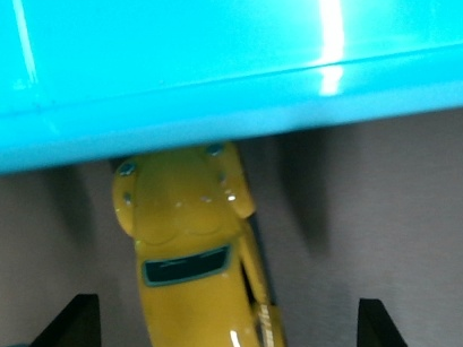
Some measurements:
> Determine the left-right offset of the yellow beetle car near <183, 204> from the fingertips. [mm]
I'd say 14 mm left.
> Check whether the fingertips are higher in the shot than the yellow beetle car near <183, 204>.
No.
